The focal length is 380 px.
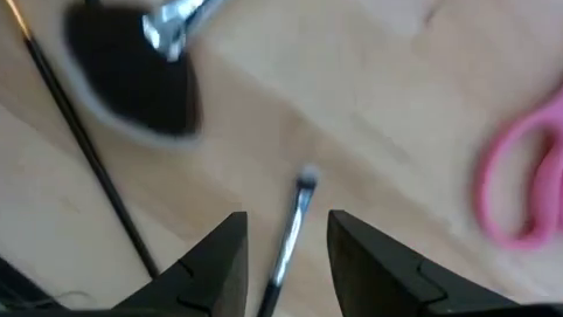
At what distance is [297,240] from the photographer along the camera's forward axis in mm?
183

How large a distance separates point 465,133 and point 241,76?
102 millimetres

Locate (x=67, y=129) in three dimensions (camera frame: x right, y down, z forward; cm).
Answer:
(-10.0, -1.4, 17.3)

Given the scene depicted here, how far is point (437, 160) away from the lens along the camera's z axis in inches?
6.89

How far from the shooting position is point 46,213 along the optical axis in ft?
0.590

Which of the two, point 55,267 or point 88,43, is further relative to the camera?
point 55,267

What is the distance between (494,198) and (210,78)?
137 millimetres

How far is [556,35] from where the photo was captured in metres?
0.164

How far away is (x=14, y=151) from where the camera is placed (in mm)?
176

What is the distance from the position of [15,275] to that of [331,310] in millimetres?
161

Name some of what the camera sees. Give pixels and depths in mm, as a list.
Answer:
- fluffy dark brush [139, 76]: 164 mm
- thin silver-tipped brush [287, 234]: 182 mm

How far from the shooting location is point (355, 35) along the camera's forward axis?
6.63 inches

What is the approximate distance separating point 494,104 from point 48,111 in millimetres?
201

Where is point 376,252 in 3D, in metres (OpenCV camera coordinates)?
(0.019, 0.019, 0.079)

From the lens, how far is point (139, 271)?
0.601 feet

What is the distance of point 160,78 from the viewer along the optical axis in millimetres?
165
